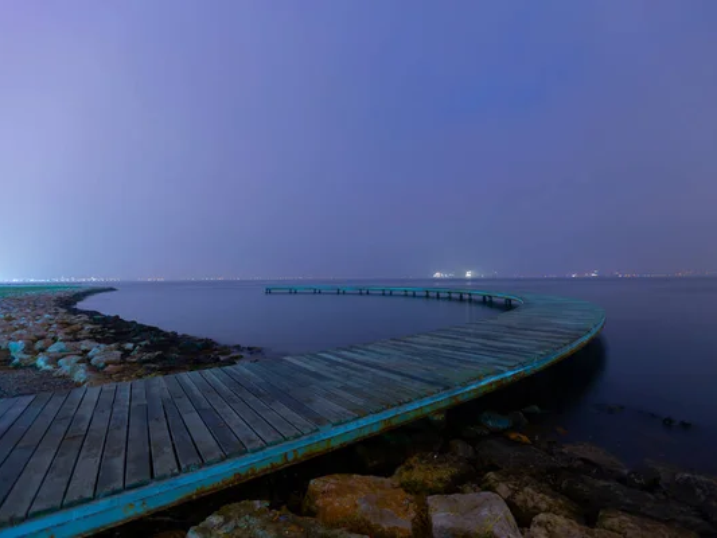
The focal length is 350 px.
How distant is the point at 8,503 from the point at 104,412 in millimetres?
1755

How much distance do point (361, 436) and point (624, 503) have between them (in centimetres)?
303

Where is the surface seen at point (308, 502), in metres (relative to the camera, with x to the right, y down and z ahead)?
(-0.49, 2.35, 3.52)

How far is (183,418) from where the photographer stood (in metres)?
4.05

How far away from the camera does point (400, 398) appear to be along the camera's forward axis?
4.55 meters

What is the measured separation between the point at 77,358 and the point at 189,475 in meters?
8.30

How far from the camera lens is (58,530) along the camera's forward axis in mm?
2546

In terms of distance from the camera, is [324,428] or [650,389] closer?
[324,428]

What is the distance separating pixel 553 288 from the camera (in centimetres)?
5759

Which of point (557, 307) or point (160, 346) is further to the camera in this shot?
point (557, 307)

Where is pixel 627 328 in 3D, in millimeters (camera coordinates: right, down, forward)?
(13229, 2976, 16513)

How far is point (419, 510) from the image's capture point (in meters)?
3.34

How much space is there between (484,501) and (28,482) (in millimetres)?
3803

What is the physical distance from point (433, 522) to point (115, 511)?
2546 millimetres

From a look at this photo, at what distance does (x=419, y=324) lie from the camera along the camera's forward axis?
1990 cm

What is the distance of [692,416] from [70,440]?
9.94m

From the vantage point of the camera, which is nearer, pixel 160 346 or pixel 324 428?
pixel 324 428

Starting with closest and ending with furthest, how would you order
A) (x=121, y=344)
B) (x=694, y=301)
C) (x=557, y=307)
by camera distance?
(x=121, y=344) → (x=557, y=307) → (x=694, y=301)

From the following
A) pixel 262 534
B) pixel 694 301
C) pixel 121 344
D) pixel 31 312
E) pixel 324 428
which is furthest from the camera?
pixel 694 301

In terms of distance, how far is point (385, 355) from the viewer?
6892 millimetres

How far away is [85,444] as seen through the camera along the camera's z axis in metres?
3.47

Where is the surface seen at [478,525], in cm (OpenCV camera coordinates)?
(103, 220, 293)

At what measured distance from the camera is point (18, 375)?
8.45 m
